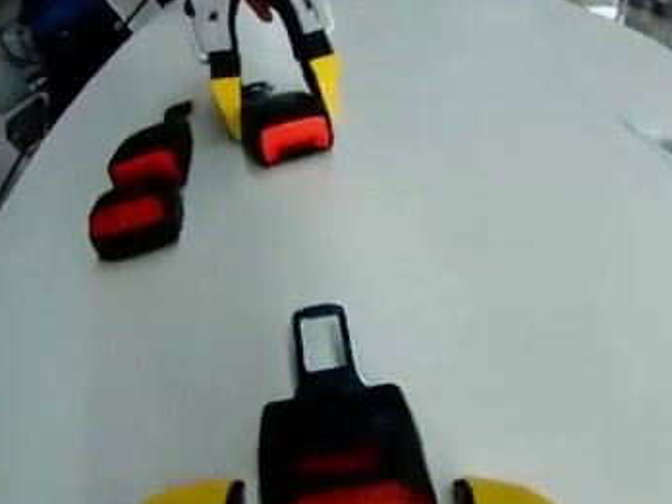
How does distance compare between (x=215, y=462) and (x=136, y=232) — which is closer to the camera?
(x=215, y=462)

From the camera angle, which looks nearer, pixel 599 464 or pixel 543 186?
pixel 599 464

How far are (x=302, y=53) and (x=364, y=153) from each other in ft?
0.298

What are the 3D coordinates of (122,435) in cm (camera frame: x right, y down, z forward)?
(-8.8, 7.2, 13.7)

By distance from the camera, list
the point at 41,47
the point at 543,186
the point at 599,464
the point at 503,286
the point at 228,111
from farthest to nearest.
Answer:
the point at 41,47, the point at 228,111, the point at 543,186, the point at 503,286, the point at 599,464

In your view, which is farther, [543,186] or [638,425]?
[543,186]

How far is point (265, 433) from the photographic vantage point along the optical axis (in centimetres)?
11.3

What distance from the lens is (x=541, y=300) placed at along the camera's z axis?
0.560 feet

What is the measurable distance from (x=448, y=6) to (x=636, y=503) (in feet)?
2.612

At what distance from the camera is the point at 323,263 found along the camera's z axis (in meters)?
0.196

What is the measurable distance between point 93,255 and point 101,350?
2.98 inches

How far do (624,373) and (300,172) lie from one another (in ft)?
0.694

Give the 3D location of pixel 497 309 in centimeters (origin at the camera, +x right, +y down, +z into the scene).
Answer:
(7.1, 2.4, 16.9)

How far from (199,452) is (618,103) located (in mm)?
475

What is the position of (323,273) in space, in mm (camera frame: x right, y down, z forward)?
(-6, 10, 191)

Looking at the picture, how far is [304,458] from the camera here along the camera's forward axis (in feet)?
0.336

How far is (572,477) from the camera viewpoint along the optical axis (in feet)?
0.370

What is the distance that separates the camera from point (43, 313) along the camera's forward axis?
0.188m

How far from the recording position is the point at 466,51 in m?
0.429

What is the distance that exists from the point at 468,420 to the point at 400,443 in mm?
44

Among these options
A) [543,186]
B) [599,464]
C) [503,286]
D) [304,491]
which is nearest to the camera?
[304,491]

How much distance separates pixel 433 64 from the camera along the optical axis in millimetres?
392

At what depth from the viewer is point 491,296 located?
17.4 centimetres
